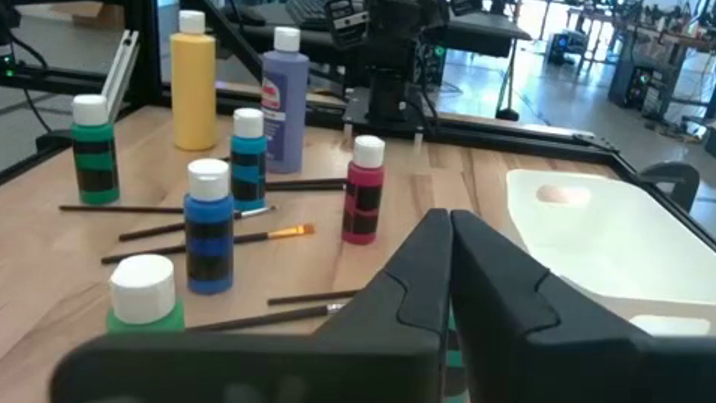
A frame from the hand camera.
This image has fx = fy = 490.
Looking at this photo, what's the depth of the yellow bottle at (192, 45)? About 54.5 cm.
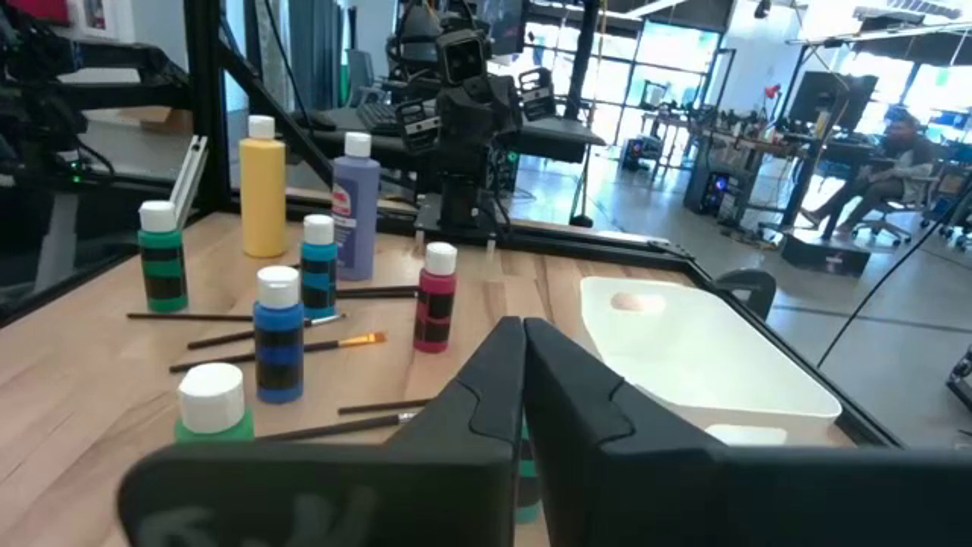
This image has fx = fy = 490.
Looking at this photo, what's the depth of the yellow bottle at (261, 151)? About 54.3 cm.
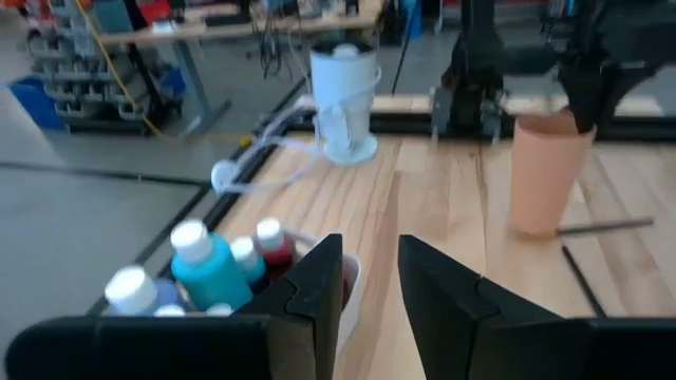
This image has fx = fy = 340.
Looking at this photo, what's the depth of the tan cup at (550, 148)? About 36.0 cm.
